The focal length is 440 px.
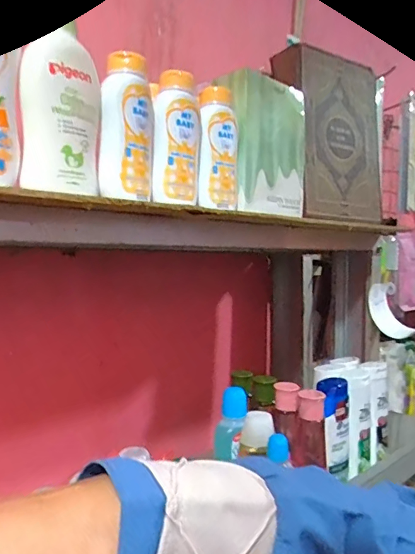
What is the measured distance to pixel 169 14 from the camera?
665mm

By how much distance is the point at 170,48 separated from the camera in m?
0.679

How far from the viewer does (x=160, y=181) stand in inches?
15.68

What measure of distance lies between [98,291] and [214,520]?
1.261 ft

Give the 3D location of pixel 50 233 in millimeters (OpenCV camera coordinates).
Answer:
(-121, -34, 342)

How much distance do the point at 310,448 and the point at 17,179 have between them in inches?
16.81

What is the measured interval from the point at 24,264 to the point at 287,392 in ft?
1.116

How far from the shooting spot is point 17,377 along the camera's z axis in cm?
52.7

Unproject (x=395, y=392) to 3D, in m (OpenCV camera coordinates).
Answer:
(0.429, 0.265, 1.015)

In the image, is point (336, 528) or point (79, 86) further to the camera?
point (79, 86)

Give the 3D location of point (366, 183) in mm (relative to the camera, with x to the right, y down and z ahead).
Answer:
(217, -127, 606)

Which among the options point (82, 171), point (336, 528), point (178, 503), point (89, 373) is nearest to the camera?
point (178, 503)

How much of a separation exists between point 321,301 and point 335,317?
0.117 metres

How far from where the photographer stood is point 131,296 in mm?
586

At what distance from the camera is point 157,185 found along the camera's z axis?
1.307 ft

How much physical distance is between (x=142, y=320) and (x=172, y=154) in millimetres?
283

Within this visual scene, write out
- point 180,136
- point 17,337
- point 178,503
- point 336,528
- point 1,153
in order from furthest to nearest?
1. point 17,337
2. point 180,136
3. point 1,153
4. point 336,528
5. point 178,503

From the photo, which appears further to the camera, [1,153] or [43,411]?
[43,411]

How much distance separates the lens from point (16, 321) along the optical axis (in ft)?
1.702

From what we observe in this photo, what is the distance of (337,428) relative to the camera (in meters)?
0.538

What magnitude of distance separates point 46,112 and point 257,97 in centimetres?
24.1

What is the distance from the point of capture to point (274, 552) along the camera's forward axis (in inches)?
8.08

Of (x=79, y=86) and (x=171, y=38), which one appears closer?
(x=79, y=86)
